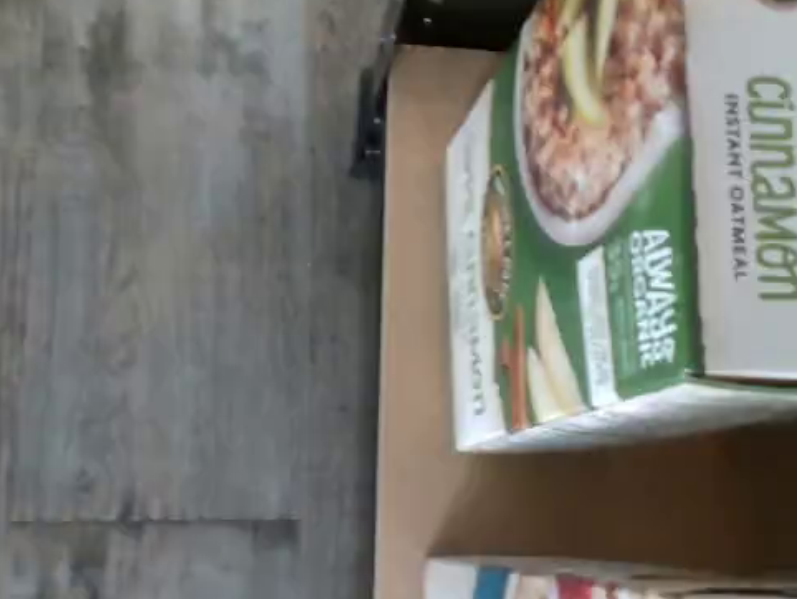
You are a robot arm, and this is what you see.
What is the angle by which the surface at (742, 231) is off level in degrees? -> about 6°
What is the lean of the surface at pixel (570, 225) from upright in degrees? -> about 4°
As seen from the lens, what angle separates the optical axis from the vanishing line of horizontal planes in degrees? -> about 75°
